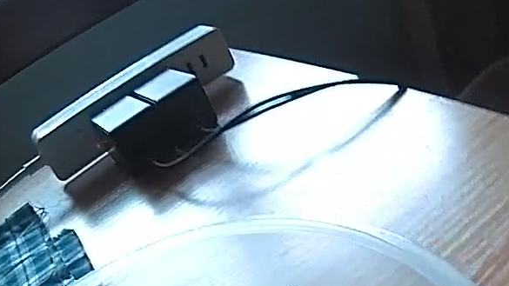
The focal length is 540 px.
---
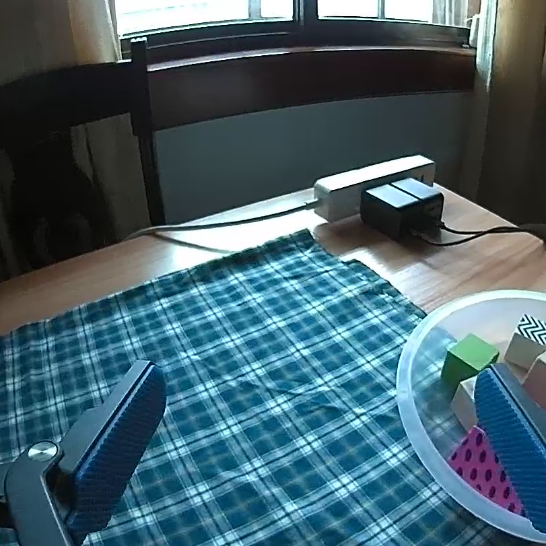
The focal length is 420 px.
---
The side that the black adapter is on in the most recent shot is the right.
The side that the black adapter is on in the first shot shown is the left.
